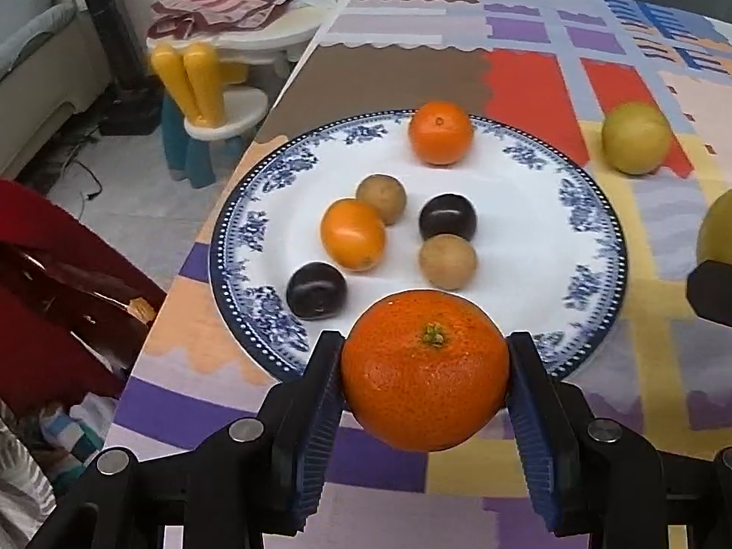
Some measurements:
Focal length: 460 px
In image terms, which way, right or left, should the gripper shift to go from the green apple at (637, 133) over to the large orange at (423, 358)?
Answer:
Left.
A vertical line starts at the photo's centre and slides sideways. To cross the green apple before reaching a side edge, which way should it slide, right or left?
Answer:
Right.
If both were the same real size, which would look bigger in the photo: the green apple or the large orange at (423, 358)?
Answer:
The large orange.
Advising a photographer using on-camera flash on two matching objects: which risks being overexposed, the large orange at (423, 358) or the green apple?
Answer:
The large orange.
